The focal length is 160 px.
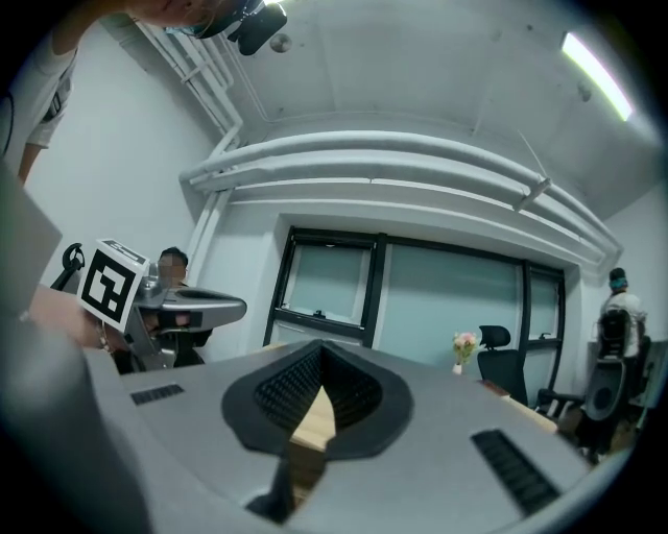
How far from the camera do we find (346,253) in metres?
1.523

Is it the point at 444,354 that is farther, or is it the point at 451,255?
the point at 451,255

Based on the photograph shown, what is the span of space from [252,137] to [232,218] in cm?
129.6

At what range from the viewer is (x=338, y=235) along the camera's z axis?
152.1 centimetres

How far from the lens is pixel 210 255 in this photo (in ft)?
4.594

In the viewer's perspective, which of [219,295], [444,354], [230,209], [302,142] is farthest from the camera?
[230,209]

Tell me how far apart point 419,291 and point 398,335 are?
17.19 inches

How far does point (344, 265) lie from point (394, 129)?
5.080 ft

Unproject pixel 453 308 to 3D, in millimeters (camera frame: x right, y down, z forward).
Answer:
(1156, 389, 1202)

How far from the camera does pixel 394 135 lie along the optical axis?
27.71 inches

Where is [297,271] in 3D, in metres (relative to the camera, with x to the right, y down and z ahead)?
(-0.303, 0.057, 1.570)

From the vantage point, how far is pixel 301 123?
5.138 feet

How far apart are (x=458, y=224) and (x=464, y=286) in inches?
24.06

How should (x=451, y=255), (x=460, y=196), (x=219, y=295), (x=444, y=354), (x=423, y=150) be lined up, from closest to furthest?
(x=219, y=295)
(x=423, y=150)
(x=460, y=196)
(x=444, y=354)
(x=451, y=255)

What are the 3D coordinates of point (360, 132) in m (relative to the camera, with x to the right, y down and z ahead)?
(0.190, -0.778, 0.749)

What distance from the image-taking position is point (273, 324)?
1.423 meters

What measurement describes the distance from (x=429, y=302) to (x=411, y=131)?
5.751 feet

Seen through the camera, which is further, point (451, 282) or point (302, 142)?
point (451, 282)

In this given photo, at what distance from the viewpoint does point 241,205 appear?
1492 millimetres

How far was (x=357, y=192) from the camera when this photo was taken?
48.86 inches

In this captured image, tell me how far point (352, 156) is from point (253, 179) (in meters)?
0.827

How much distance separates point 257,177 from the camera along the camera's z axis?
114.5 centimetres

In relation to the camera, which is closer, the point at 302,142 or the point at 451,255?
the point at 302,142
